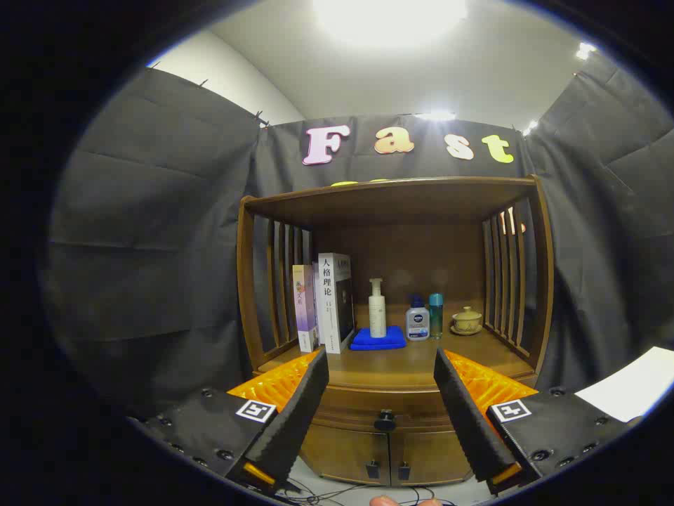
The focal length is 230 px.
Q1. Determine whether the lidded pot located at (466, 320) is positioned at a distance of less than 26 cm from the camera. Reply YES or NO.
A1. NO

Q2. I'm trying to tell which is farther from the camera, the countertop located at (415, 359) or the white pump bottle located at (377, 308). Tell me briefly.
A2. The white pump bottle, I'd say.

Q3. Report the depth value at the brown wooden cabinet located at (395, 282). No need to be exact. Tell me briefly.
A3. I'd estimate 66 cm.

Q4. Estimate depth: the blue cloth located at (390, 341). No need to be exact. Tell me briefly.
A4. That's 49 cm.

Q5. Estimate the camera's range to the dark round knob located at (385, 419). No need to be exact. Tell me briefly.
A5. 28 cm.

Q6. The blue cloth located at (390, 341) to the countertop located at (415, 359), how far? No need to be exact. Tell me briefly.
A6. Around 9 cm, point to point.

